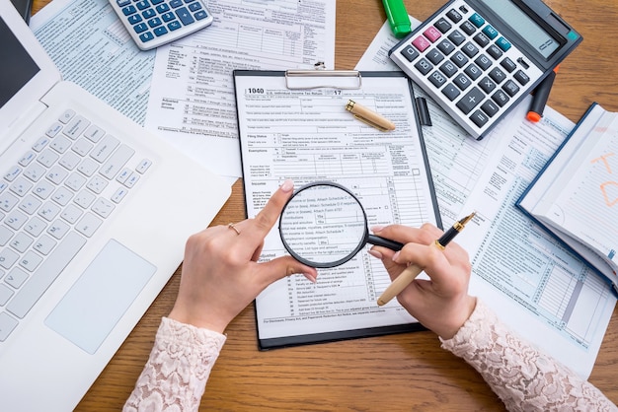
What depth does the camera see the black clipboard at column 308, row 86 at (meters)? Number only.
0.819
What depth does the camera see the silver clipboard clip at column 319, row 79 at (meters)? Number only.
0.826
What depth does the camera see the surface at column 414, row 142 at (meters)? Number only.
0.821
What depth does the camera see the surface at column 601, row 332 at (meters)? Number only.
0.795
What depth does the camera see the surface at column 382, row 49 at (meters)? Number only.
0.860
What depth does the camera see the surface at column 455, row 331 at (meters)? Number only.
0.729
